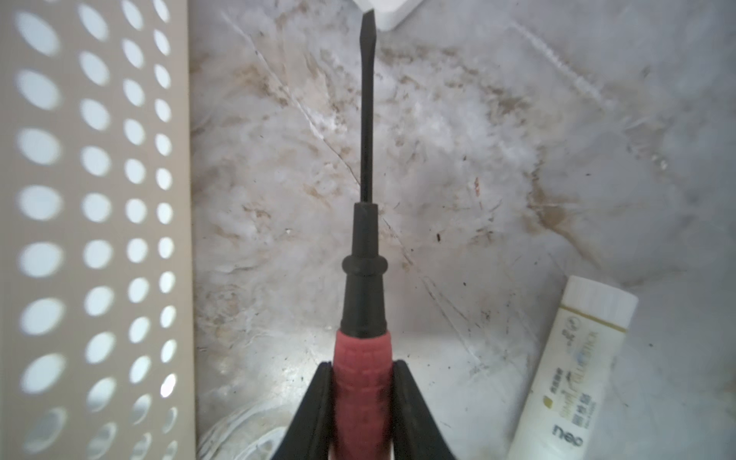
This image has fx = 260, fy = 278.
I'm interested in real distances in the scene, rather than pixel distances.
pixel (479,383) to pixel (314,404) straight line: 10.5 cm.
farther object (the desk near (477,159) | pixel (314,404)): The desk near (477,159).
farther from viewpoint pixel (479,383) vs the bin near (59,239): Pixel (479,383).
